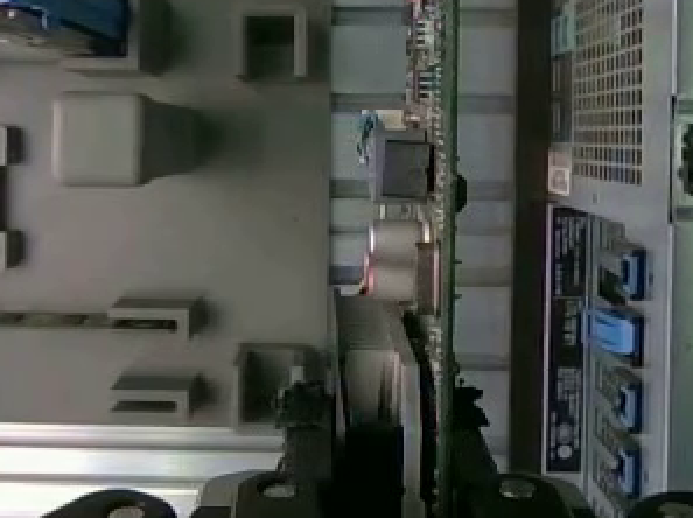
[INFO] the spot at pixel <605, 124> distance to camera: 31.8 cm
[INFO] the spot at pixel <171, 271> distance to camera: 42.4 cm
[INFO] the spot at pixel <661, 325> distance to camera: 26.6 cm
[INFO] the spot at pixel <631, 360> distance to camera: 28.6 cm
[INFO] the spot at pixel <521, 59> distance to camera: 40.0 cm
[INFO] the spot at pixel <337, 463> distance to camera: 13.2 cm
